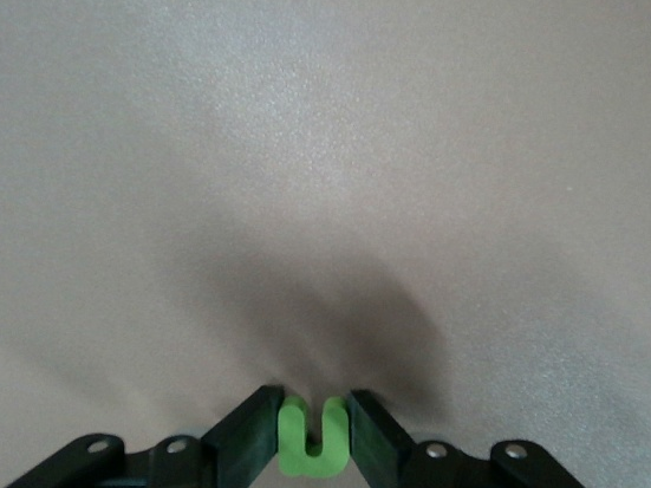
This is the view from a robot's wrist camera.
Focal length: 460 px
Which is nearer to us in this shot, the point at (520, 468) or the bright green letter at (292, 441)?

The point at (520, 468).

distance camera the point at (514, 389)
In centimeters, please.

Around 14.7 centimetres.

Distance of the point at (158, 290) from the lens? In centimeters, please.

Around 15.4 centimetres.

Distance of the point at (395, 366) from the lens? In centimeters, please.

Around 15.0 centimetres.

